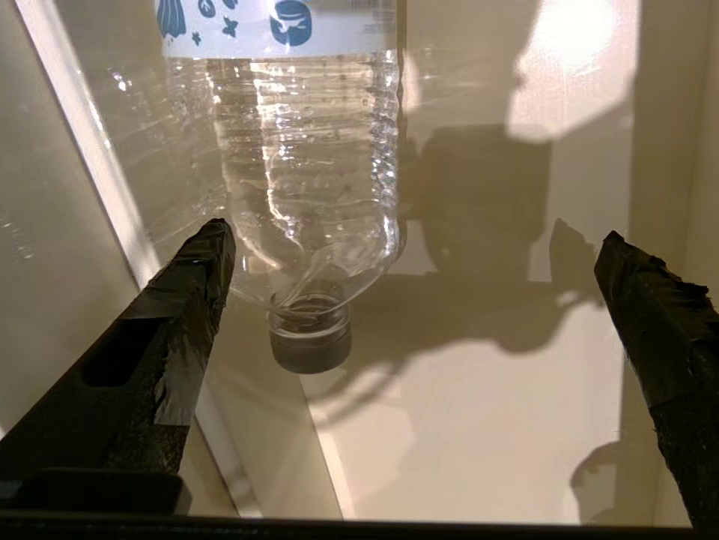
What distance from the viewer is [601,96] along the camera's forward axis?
15.0 cm

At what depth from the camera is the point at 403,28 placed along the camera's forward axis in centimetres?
14.9

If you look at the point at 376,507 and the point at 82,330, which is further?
the point at 376,507

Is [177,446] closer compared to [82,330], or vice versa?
[177,446]

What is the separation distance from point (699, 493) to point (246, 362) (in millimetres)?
167

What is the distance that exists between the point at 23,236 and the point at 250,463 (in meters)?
0.13

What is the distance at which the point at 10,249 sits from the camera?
126mm

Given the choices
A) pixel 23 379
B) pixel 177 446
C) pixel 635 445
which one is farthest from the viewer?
pixel 635 445

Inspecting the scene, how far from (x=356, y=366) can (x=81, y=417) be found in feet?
0.55

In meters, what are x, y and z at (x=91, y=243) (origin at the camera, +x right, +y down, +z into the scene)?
(-0.082, -0.008, 0.149)

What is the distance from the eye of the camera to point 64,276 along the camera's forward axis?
140 mm

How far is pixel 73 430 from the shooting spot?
68 millimetres

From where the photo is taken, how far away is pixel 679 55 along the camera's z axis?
0.14m

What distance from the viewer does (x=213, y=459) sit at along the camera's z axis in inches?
7.79

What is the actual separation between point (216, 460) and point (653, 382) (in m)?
0.17

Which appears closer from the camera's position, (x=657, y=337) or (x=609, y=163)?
(x=657, y=337)

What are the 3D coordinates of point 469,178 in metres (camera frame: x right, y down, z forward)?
(0.039, -0.033, 0.172)

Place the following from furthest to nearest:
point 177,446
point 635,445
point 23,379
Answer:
point 635,445, point 23,379, point 177,446

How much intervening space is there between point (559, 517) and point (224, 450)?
0.603 ft

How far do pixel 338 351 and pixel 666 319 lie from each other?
0.12 m

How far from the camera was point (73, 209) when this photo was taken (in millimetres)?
143

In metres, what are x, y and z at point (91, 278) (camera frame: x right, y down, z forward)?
(-0.082, 0.003, 0.149)

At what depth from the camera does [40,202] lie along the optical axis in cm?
13.3
